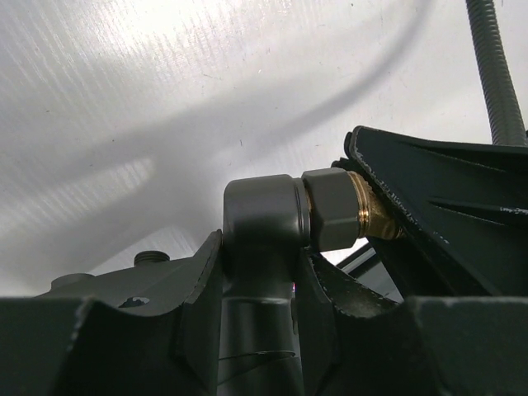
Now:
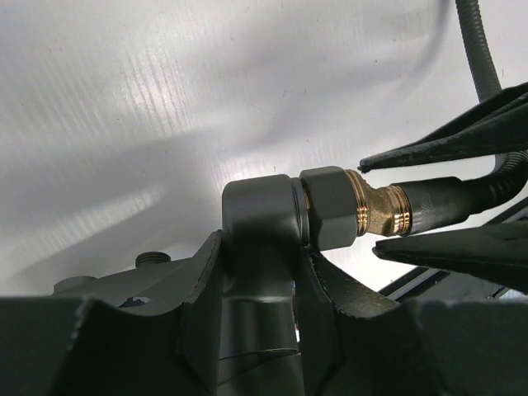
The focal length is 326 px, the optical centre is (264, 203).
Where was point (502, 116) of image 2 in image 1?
moved
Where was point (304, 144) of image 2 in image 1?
[279, 113]
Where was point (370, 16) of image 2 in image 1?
out of view
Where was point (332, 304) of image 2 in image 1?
on the gripper
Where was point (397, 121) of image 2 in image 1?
[384, 75]
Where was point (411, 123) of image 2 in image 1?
[399, 75]
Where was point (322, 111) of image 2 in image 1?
[298, 73]
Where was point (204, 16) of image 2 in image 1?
out of view
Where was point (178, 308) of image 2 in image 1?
on the gripper
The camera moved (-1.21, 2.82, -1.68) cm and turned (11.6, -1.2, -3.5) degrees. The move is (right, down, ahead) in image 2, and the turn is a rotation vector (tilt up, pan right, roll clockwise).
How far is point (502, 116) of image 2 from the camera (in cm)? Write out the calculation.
In image 1: it moved, so can't triangulate
Depth by eye ≈ 11.1 cm
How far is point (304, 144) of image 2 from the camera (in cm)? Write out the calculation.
In image 1: (279, 113)
Lens distortion: small
With the camera's turn undone = (279, 113) rotated by (-11.6, 1.2, 3.5) degrees = (289, 182)
Parallax in y = 182 − 144 = 38 px
Pixels from centre = 182 − 203 = -21 px
Depth = (focal length × move down − pixels from centre × move ahead) ÷ parallax = (326 × 2.82 − (-21) × (-1.68)) ÷ 38 = (919.32 − 35.28) ÷ 38 = 884.04 ÷ 38 = 23.3 cm
